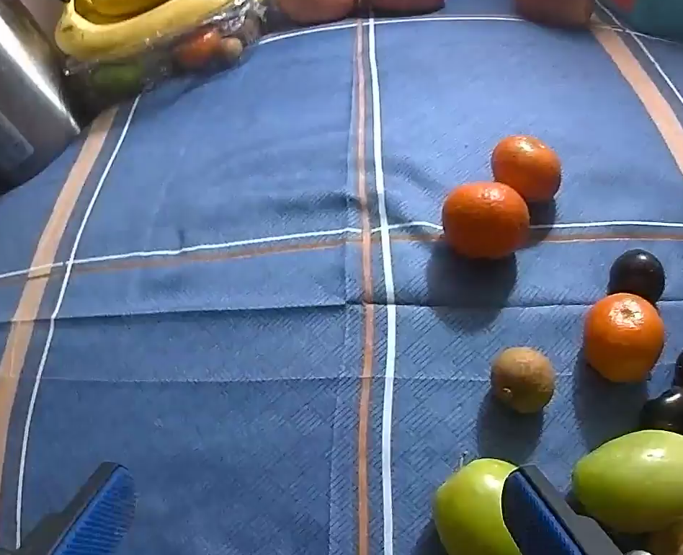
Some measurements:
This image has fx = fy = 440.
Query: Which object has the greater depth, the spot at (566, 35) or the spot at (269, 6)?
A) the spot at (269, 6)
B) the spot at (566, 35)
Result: A
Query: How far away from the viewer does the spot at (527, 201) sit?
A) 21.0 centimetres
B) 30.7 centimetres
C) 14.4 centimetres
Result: A
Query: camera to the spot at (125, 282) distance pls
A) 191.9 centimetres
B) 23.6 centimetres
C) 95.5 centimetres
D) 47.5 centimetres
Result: B
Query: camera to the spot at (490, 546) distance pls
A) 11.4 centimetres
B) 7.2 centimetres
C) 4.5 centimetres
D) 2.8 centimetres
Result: A
